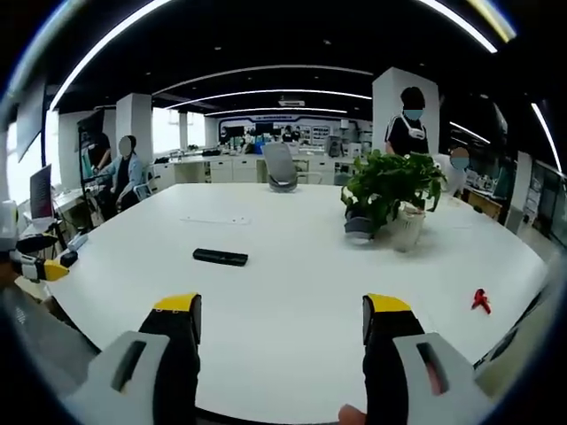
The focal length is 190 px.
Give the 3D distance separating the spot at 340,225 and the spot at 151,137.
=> 15.2 feet
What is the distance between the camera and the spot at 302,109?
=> 15.0 feet
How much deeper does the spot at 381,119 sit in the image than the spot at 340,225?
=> 5.7 feet
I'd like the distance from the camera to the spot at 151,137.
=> 11.1 feet
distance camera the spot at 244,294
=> 1.2 feet
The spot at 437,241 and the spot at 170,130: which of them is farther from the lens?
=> the spot at 170,130
